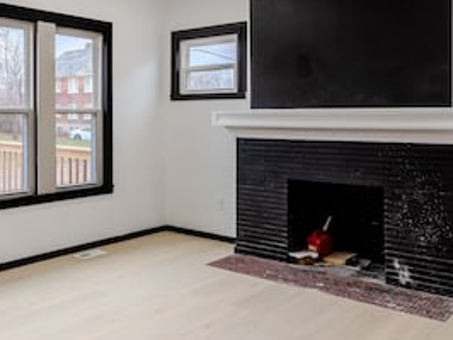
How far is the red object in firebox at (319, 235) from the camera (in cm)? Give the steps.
Opposite edges: (327, 216), (325, 256)
Physical span ≈ 35.7 cm
Apparent span = sqrt((327 - 325)^2 + (256 - 216)^2) = 40 px
Focal length ≈ 540 px
Distance = focal length * physical span / apparent span = 540 * 35.7 / 40 = 481.9 cm
